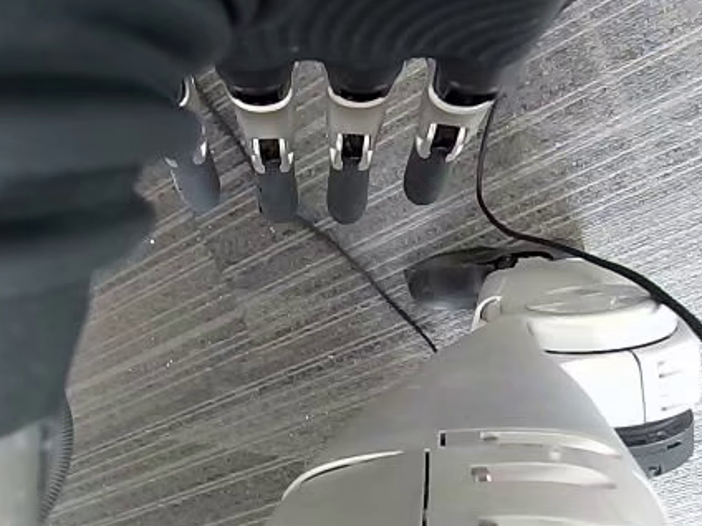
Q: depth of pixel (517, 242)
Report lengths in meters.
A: 0.619
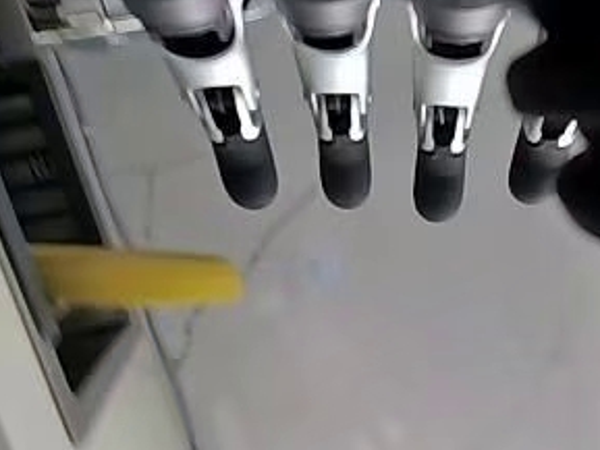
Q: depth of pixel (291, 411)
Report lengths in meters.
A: 0.863
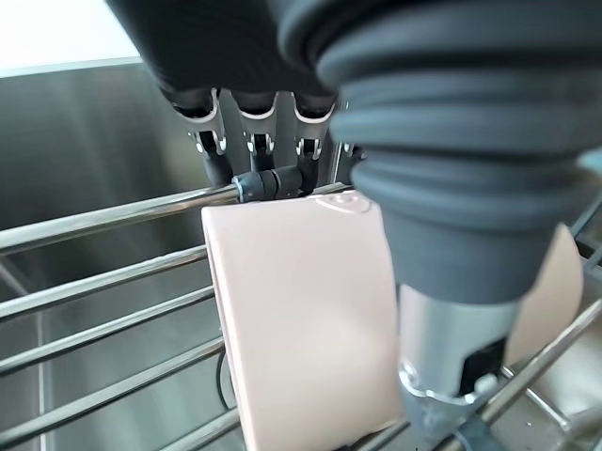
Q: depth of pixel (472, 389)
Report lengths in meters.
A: 0.062
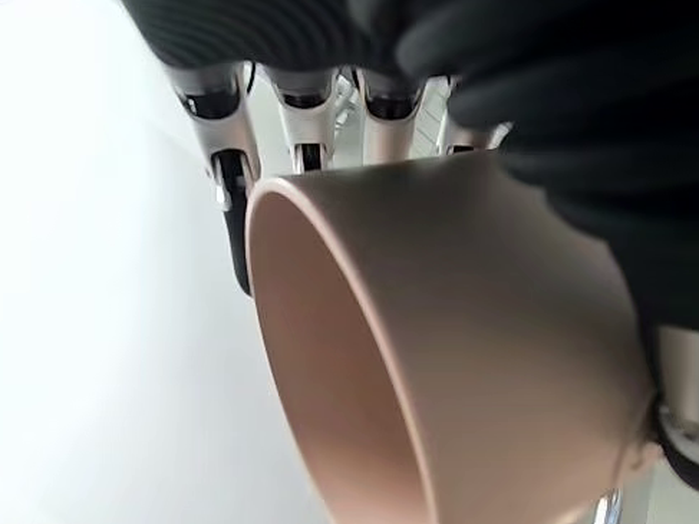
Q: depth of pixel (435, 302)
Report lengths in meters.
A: 0.079
